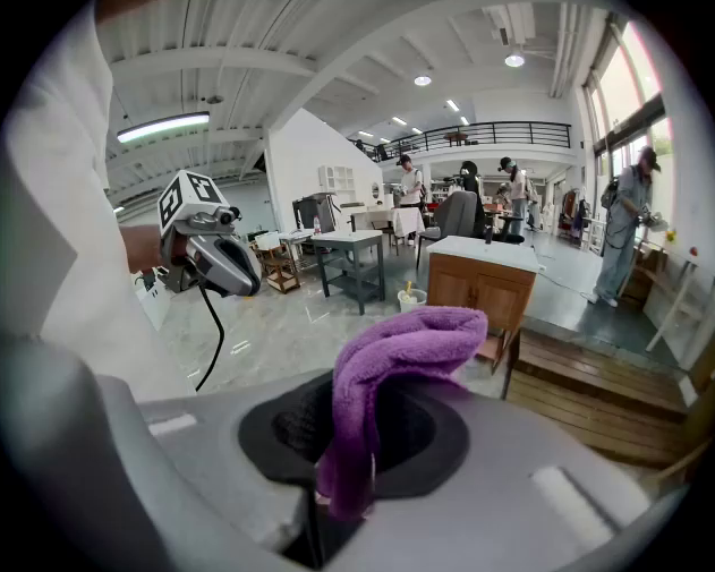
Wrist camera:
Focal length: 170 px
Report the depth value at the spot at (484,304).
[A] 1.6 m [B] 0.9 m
B
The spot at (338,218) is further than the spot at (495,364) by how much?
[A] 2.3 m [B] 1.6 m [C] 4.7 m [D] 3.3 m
A
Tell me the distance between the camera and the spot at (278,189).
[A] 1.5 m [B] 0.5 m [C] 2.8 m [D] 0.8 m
C
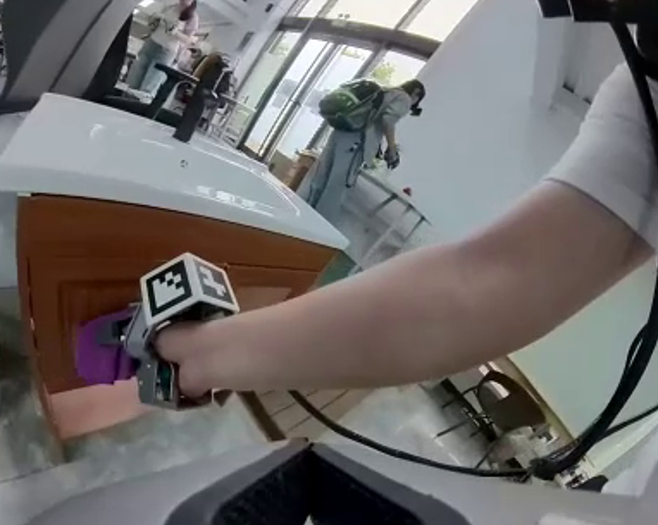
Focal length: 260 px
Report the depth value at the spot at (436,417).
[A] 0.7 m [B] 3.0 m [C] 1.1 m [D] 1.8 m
D
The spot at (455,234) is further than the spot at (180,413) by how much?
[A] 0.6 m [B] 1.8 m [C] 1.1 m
B
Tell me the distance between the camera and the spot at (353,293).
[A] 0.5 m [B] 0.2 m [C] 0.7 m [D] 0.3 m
B
